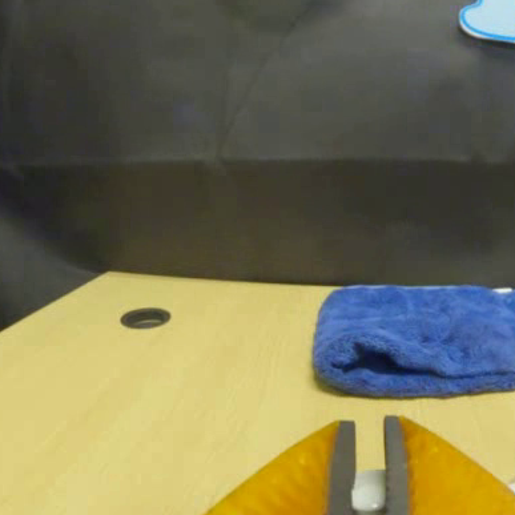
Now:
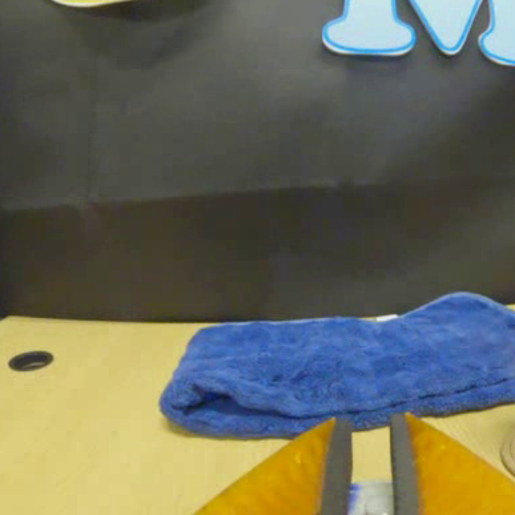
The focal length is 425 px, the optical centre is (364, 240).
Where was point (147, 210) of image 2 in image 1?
[278, 173]
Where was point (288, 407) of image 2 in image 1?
[443, 367]
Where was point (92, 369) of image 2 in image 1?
[219, 327]
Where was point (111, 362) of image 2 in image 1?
[238, 320]
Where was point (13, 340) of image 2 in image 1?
[121, 296]
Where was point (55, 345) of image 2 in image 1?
[170, 302]
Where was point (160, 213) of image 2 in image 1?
[292, 176]
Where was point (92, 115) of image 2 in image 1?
[224, 75]
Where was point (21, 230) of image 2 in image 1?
[136, 186]
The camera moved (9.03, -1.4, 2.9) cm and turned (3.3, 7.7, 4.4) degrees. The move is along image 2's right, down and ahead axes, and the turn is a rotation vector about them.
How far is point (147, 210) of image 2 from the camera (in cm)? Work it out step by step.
In image 1: (278, 173)
Lens distortion: too large to triangulate
Estimated depth ≈ 49.5 cm
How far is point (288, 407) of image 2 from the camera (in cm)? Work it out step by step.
In image 1: (443, 367)
Lens distortion: too large to triangulate
Estimated depth ≈ 30.8 cm
